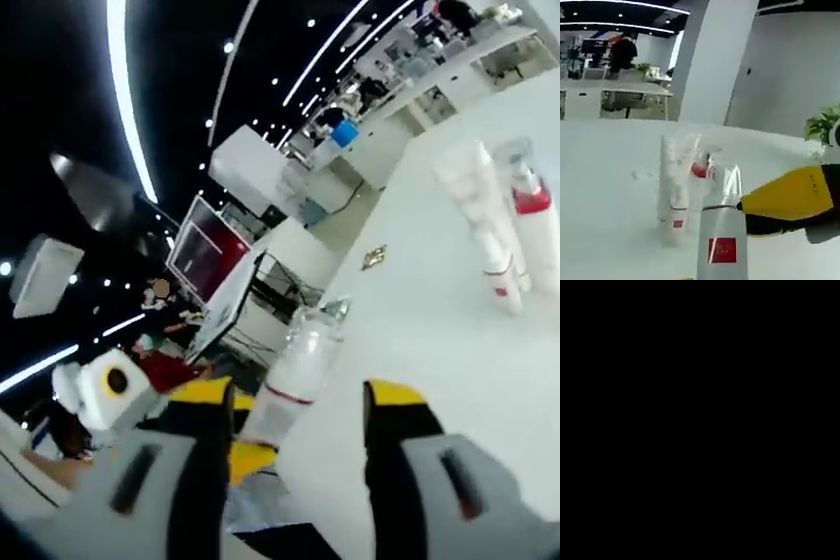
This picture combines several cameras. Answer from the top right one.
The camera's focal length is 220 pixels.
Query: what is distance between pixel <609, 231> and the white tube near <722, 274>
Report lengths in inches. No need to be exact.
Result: About 13 inches.
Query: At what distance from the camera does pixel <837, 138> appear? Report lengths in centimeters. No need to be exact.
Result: About 18 centimeters.
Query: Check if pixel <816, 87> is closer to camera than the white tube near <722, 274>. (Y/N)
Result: N.
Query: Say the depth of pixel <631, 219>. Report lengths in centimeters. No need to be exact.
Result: About 39 centimeters.
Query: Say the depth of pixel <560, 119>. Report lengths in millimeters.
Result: About 3136 millimeters.
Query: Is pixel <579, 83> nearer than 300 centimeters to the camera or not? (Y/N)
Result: Y.
